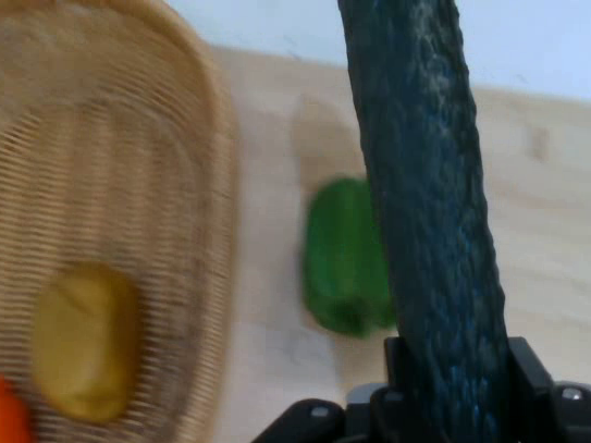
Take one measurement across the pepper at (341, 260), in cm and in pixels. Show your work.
Real size: about 9.0 cm
Opposite edges: (329, 182), (353, 337)
Apparent size = sqrt((353 - 329)^2 + (337 - 182)^2) = 157 px
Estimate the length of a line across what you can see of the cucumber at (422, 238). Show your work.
Real size: about 2.6 cm
Opposite edges: (386, 245), (488, 227)
Apparent size = sqrt((488 - 386)^2 + (245 - 227)^2) = 104 px
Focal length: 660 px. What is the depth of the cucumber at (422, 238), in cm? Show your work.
Depth = focal length * real size / apparent size = 660 * 2.6 / 104 = 16.5 cm
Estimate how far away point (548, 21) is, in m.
0.44
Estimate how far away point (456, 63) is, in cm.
16.3
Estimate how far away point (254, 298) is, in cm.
40.8
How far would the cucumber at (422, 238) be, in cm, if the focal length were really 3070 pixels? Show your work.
Depth = focal length * real size / apparent size = 3070 * 2.6 / 104 = 76.8 cm
